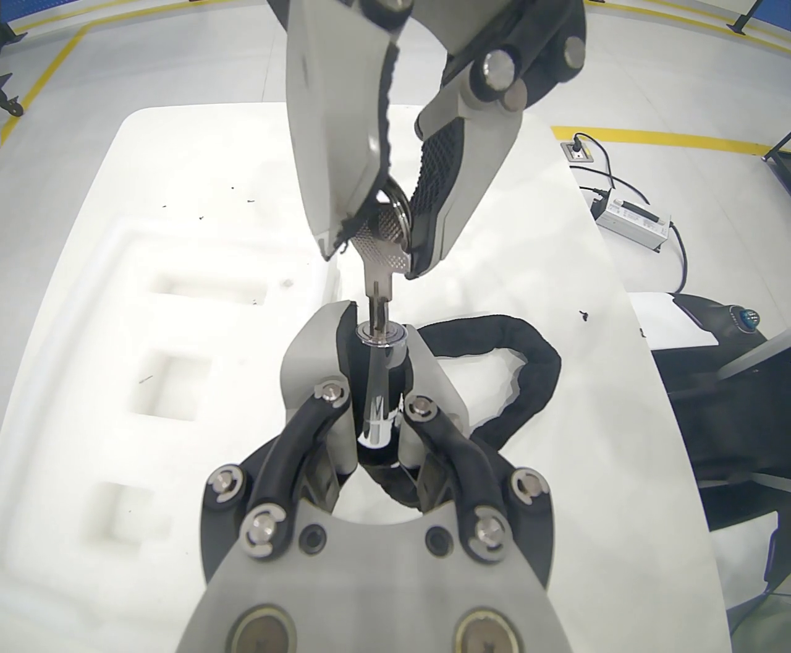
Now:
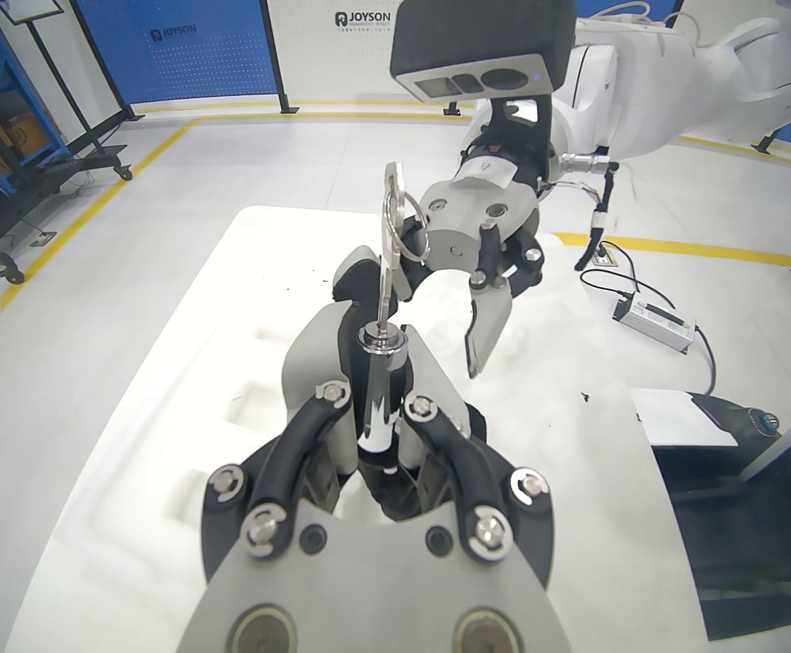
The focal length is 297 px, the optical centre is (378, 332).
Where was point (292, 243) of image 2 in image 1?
[200, 154]
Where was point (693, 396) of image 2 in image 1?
[674, 296]
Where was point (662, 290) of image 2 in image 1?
[637, 185]
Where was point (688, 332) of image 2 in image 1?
[663, 229]
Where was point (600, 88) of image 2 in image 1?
out of view
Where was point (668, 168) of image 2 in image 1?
[644, 48]
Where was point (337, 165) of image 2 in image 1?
[266, 58]
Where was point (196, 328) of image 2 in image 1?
[85, 289]
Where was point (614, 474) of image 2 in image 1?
[618, 402]
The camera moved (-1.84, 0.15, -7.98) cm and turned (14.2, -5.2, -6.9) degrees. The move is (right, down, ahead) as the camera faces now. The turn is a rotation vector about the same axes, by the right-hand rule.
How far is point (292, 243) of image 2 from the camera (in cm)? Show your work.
Same point in image 1: (200, 154)
Lens distortion: too large to triangulate
Depth ≈ 48.9 cm
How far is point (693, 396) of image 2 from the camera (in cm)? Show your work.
Same point in image 1: (674, 296)
Lens distortion: too large to triangulate
Depth ≈ 61.7 cm
